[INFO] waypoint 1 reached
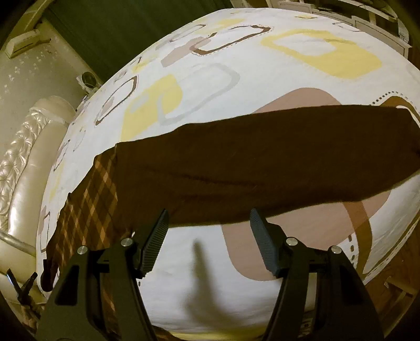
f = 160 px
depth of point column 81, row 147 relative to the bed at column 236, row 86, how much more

0.280 metres

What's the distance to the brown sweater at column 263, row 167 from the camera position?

0.147 metres

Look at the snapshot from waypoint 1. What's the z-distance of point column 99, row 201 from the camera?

0.248 metres

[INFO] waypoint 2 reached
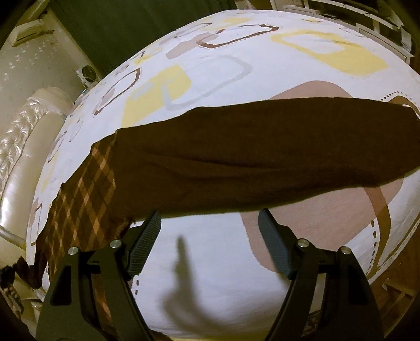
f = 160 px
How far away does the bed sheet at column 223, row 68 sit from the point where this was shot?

0.256 metres

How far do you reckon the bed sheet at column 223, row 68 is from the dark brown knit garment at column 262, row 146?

0.200 metres

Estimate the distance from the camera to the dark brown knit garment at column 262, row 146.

0.144 metres

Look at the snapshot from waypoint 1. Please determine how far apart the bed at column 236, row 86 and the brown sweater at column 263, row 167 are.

0.151 metres

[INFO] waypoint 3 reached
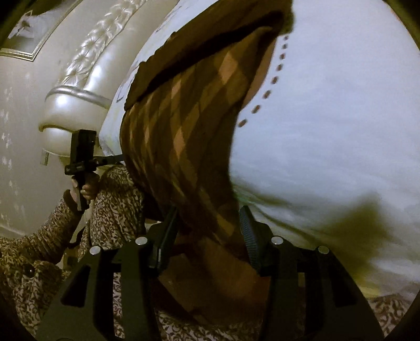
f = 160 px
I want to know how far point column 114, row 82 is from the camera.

0.847 metres

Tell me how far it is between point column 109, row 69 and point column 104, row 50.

0.201 metres

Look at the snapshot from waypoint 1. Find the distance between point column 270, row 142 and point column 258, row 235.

0.097 metres

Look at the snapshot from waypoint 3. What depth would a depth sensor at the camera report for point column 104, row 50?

0.750 metres

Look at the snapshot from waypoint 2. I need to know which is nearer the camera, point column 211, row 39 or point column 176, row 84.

Point column 176, row 84

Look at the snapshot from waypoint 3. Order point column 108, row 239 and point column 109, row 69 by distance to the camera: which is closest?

Point column 108, row 239

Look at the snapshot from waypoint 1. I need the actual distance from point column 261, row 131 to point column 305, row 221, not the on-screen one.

0.103 metres

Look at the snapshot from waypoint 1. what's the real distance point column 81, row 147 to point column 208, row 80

0.582 metres

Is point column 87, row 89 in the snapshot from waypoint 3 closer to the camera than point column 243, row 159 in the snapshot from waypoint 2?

No

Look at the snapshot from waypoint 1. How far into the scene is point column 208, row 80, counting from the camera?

0.275 metres

